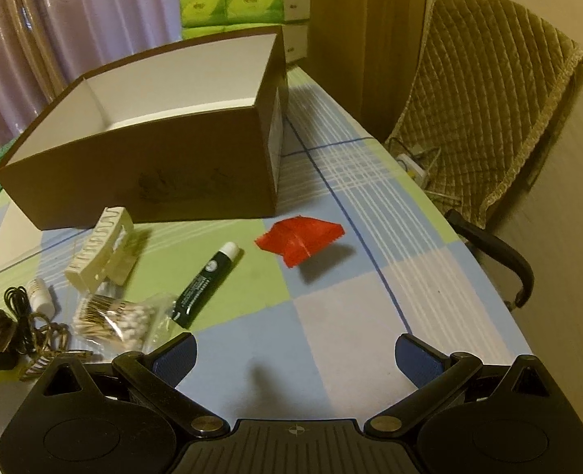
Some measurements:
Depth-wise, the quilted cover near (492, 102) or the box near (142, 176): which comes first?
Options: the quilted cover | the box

the box

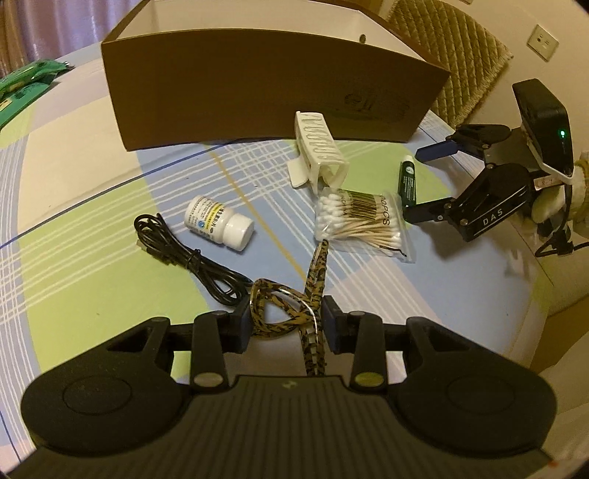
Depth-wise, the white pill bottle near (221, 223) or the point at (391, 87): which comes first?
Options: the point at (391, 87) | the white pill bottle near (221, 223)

the white pill bottle near (221, 223)

